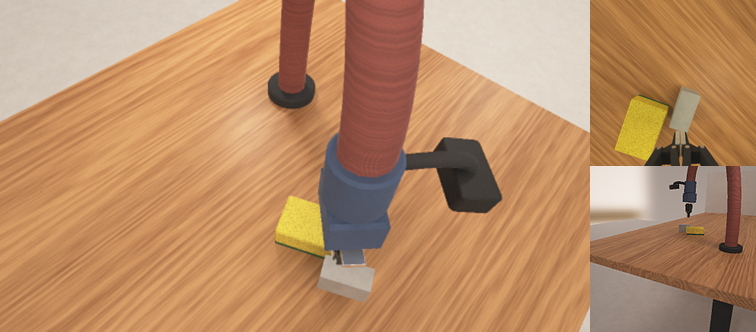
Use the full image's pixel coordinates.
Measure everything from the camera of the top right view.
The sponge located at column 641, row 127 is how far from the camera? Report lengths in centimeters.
21.0
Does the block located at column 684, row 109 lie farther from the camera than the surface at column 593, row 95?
No
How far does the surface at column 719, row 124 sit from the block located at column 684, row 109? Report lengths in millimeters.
95
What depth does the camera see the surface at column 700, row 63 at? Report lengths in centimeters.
22.9
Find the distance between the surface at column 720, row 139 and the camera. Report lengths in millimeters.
245
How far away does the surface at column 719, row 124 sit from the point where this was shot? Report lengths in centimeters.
24.1
